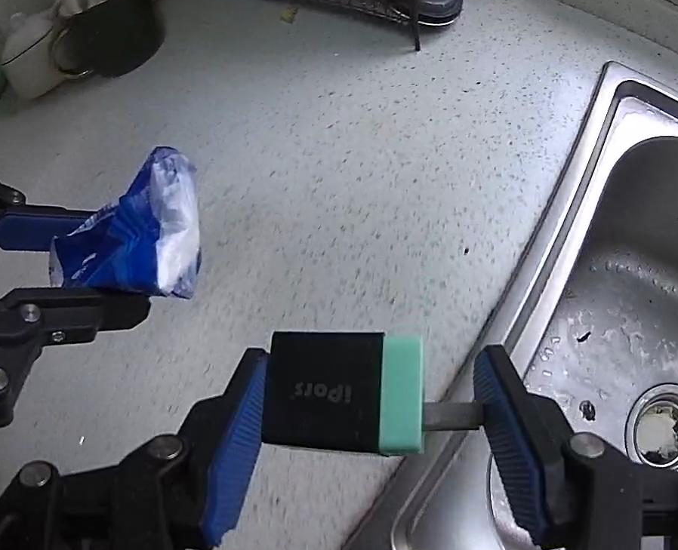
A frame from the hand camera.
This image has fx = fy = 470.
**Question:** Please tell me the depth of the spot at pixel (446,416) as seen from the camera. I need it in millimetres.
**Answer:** around 106 mm

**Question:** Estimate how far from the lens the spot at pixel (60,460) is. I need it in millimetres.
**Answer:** around 241 mm

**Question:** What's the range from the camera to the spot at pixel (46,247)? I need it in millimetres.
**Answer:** around 134 mm

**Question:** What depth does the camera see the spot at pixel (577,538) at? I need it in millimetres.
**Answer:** around 53 mm

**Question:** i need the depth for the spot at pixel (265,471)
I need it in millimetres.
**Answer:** around 225 mm

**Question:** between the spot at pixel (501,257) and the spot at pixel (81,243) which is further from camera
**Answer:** the spot at pixel (501,257)

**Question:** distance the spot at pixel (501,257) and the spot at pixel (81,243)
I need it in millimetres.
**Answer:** around 219 mm

